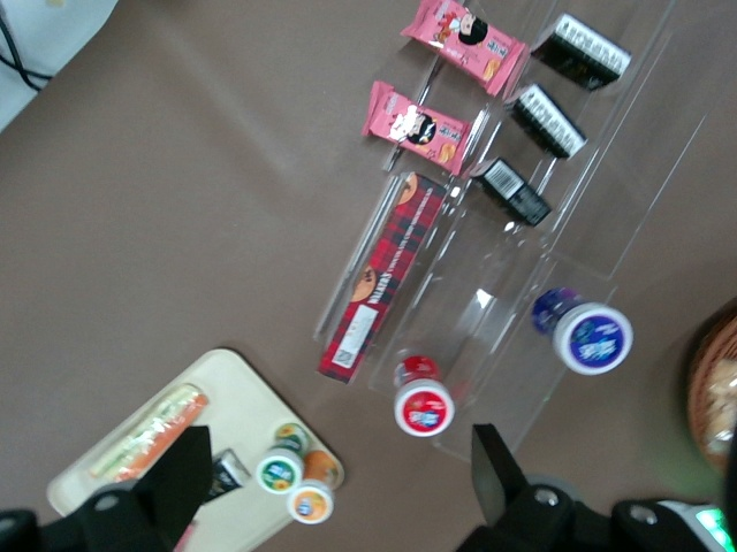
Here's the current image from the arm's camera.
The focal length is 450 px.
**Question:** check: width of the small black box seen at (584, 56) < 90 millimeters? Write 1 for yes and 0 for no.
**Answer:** 1

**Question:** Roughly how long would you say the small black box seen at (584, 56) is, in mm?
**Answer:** 77

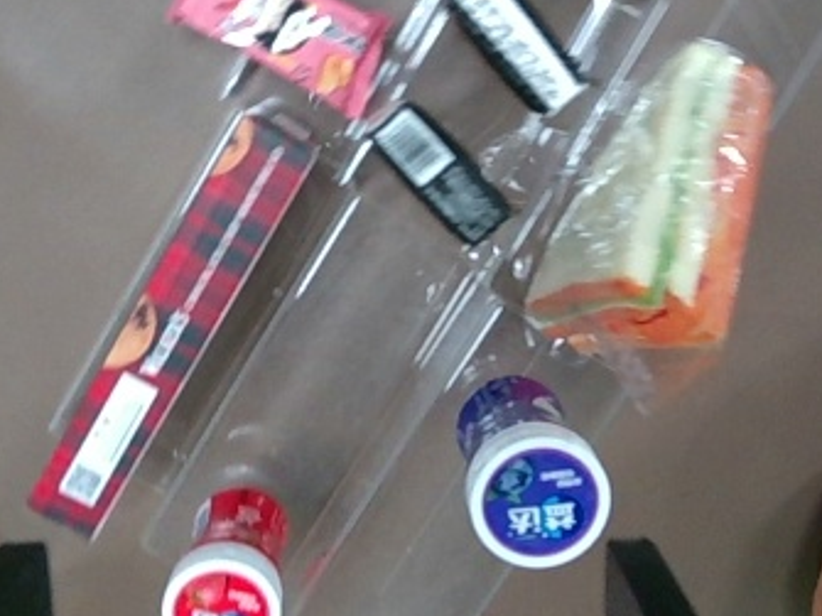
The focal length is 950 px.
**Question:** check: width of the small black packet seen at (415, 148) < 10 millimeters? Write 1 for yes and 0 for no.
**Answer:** 0

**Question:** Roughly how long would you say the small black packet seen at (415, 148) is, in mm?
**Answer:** 69

